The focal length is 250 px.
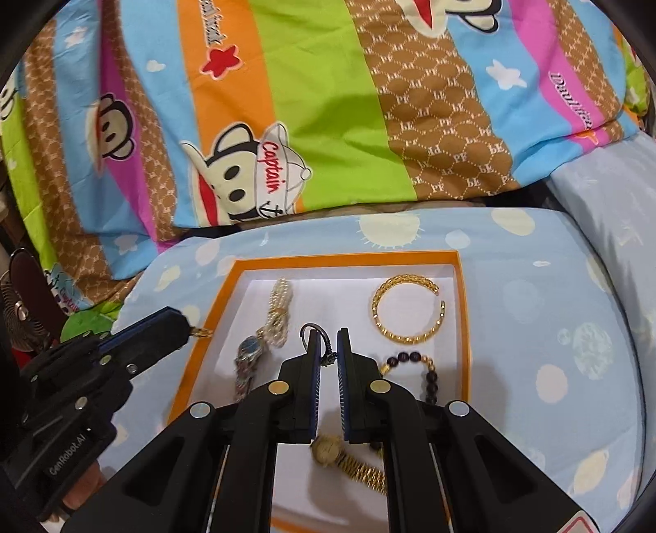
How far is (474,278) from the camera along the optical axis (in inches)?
7.40

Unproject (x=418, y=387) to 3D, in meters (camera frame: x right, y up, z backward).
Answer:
(0.060, -0.075, -0.151)

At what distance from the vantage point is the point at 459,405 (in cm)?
6.6

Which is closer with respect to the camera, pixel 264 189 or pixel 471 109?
pixel 471 109

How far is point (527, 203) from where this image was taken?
0.239 meters

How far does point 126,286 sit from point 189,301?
371mm

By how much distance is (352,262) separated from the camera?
21.0 cm

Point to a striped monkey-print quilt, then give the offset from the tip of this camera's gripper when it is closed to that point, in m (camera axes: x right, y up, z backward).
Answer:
(312, 123), offset (-0.025, 0.247, -0.176)

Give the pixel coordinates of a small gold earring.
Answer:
[201, 331]

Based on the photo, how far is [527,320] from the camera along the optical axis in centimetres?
14.9

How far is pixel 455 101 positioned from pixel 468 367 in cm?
32.1

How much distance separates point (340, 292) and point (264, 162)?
0.823 feet

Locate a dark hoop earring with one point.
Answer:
(326, 342)

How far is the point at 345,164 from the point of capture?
1.083 feet

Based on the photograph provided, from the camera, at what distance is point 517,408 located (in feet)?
0.381

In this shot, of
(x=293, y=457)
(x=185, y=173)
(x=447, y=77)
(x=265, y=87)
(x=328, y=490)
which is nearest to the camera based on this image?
(x=328, y=490)

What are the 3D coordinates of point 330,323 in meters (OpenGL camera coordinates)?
(0.001, -0.038, -0.204)

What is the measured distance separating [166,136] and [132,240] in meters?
0.272

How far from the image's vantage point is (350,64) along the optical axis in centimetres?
25.6

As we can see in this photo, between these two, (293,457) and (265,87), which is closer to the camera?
(293,457)
